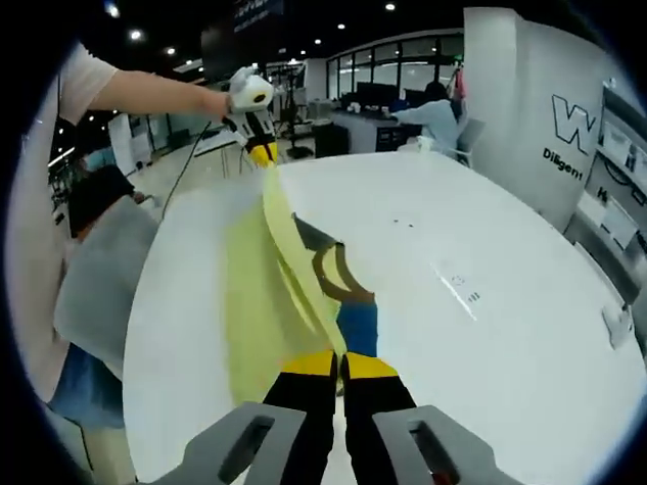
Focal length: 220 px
[request] Check if point x=443, y=410 is closer to camera than point x=498, y=312.
[reply] Yep.
[request] From the camera, how far is point x=313, y=235? Tell me briefly.
[reply] 41.5 cm.
[request] Along the viewing direction, how far away is point x=242, y=249? Tell me briefly.
[reply] 39.1 cm, roughly.
[request] What distance is there between point x=498, y=312 and point x=443, y=410? Tell me briefly.
[reply] Somewhere around 19.0 cm.
[request] What's the z-distance of point x=296, y=220 from the camera? Tell me briefly.
[reply] 46.3 cm, roughly.
[request] Which one is farther, camera-wise: point x=441, y=265 or point x=479, y=322? Answer in a sentence.
[reply] I think point x=441, y=265.
[request] distance between point x=242, y=249 and point x=441, y=265? Tell me briefly.
[reply] roughly 36.5 cm
